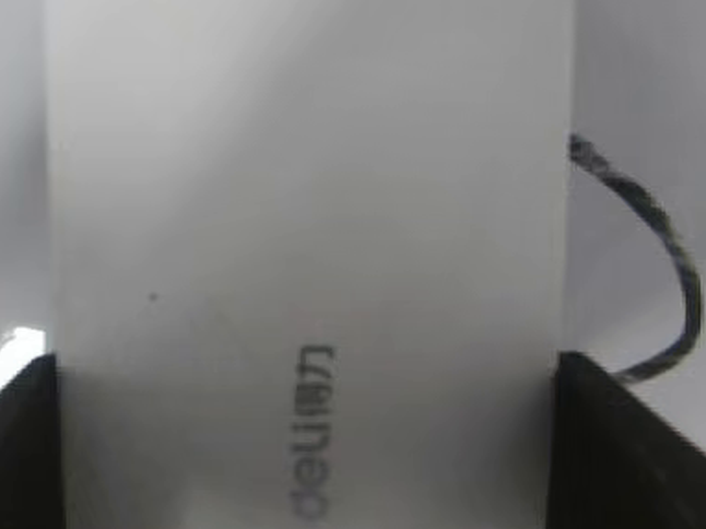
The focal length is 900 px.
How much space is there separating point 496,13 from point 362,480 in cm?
5.6

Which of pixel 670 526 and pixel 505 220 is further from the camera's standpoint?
pixel 505 220

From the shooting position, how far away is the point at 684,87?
0.155m

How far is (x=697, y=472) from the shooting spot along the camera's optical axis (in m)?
0.090

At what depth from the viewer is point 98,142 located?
0.327ft

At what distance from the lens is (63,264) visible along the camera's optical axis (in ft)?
0.335

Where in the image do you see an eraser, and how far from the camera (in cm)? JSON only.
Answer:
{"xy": [303, 242], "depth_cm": 10.3}

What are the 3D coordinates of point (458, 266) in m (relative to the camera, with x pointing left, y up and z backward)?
(-0.012, 0.000, -0.105)

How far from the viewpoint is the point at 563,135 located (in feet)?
0.342

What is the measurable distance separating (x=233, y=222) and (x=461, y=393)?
0.034 metres

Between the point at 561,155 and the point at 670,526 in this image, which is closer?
the point at 670,526

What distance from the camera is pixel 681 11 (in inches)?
5.98

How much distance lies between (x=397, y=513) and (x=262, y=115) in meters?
0.050

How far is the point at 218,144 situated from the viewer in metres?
0.100

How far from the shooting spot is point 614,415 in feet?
0.328

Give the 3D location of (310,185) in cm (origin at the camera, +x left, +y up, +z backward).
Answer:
(0.5, 0.9, -10.2)

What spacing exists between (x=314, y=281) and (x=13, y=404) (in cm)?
3.6
